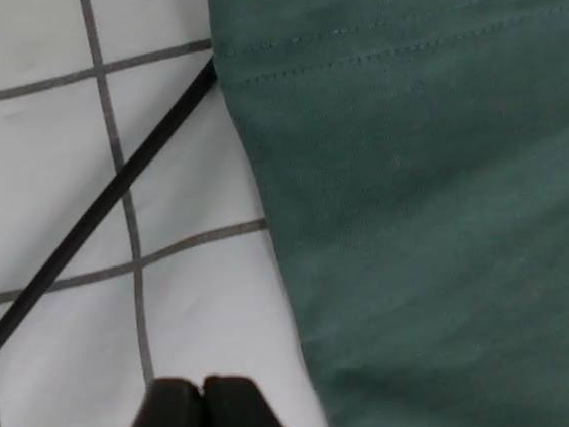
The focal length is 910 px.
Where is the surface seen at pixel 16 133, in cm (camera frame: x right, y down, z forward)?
(-6.3, -1.9, 21.0)

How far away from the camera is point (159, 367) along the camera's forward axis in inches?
7.89

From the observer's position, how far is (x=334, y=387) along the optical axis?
20.1cm

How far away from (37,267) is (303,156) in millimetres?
66

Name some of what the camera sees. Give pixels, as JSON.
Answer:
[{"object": "black cable", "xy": [76, 235]}]

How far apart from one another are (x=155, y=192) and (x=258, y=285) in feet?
0.104

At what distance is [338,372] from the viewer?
20.1cm

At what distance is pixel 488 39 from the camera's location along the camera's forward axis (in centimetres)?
21.2

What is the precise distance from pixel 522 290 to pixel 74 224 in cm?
9.9

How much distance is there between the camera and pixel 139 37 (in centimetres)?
21.3

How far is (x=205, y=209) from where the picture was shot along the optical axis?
8.12 inches

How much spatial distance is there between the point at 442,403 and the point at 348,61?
0.078 meters

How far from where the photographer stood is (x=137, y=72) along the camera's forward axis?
0.212 meters

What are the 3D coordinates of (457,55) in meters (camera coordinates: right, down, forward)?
(0.038, -0.035, 0.211)

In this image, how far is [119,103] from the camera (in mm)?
211
